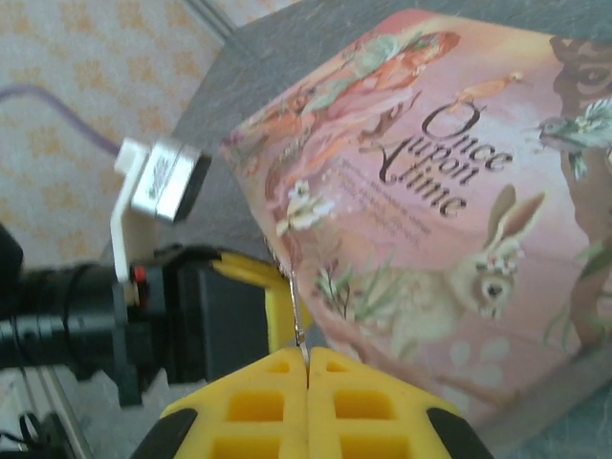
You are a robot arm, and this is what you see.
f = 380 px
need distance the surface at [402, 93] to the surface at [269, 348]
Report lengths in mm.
163
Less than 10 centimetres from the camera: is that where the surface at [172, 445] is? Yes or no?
yes
